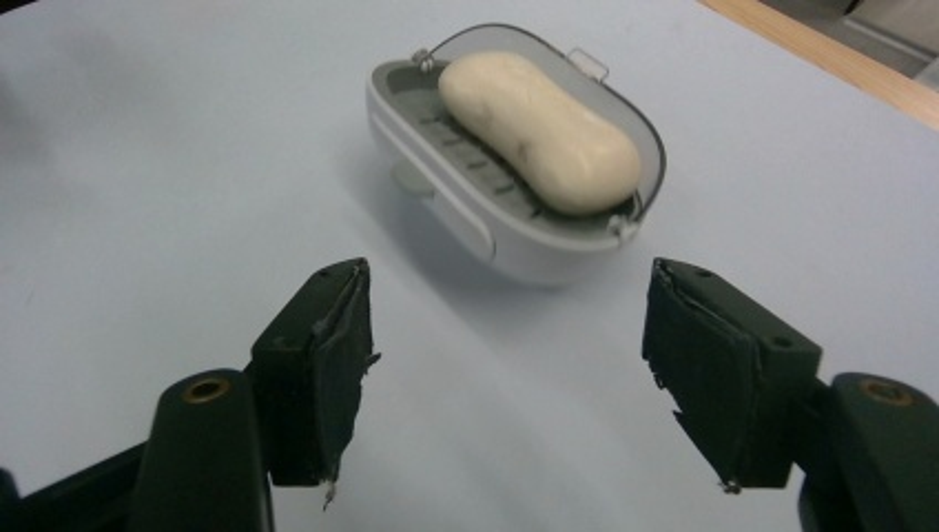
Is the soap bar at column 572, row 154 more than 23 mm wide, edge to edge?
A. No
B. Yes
B. Yes
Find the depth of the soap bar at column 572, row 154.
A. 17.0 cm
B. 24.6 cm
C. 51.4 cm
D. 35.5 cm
A. 17.0 cm
